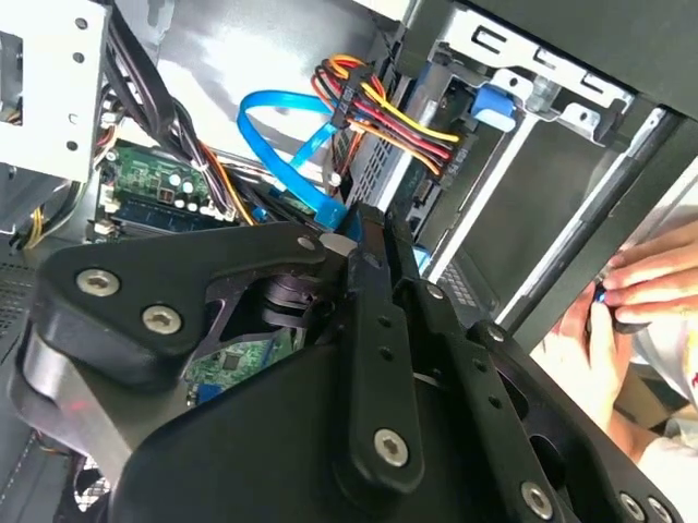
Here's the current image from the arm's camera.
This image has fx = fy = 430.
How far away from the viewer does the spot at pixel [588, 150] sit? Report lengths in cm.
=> 19.9 cm, roughly.
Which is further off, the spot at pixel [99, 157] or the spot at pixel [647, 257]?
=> It would be the spot at pixel [647, 257].
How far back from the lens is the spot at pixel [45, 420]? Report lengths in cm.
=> Somewhere near 7.2 cm.
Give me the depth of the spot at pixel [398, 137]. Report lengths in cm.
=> 16.9 cm or so.
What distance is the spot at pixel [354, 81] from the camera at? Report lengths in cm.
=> The camera is 16.2 cm from the spot at pixel [354, 81].
